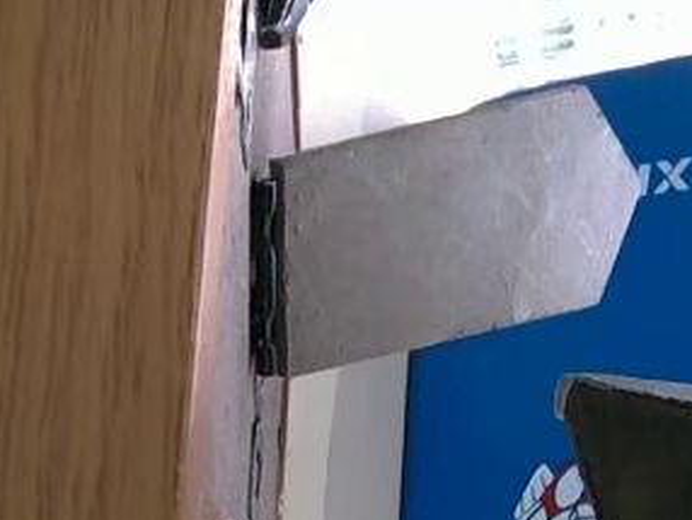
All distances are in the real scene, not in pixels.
The point at (170,289) and the point at (163,197) sit about 0.7 centimeters from each other.
Measured in 3D, the distance from the point at (143,61) to the point at (143,409) is 2.5 centimeters.
The point at (143,61) sits 6.9 centimeters from the camera.
